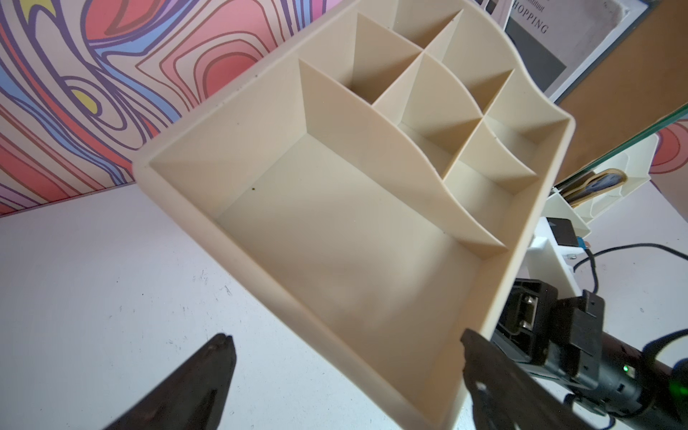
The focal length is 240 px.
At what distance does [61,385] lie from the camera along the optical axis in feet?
0.96

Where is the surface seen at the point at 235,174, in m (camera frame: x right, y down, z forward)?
(-0.061, -0.019, 0.134)

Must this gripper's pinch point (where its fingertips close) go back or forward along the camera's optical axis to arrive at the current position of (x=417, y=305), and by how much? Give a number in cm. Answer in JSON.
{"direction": "forward", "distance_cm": 3.7}

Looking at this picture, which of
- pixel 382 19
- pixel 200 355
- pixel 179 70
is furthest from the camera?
pixel 179 70

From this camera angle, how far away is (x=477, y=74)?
17.2cm

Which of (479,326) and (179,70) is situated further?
(179,70)

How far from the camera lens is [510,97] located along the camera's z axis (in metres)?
0.17

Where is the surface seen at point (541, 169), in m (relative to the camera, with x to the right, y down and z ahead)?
(0.122, -0.024, 0.149)

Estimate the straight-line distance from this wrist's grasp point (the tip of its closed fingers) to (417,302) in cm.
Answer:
5.5

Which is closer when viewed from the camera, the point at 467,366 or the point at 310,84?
the point at 467,366

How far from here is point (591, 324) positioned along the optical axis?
0.597ft

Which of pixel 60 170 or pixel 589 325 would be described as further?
pixel 60 170

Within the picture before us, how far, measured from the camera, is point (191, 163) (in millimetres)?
109

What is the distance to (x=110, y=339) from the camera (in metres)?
0.31

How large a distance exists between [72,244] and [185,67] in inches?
11.70

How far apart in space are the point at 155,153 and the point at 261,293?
0.07m

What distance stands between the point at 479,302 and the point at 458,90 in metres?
0.11

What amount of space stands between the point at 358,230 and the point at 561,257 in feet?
0.69

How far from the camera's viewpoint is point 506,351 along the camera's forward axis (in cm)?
20.4

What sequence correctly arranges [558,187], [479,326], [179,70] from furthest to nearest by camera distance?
[558,187] > [179,70] > [479,326]

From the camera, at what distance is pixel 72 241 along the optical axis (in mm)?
354

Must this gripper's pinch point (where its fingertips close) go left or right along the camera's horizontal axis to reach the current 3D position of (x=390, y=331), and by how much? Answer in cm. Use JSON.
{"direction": "right", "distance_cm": 2.4}

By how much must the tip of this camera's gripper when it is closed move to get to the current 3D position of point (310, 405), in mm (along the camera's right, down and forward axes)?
(-43, 177, 206)

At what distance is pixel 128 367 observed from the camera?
30.3 centimetres

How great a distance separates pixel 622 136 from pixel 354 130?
0.29 meters

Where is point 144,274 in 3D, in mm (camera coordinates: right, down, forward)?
(-288, 85, 345)

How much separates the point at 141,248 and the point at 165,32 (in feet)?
0.90
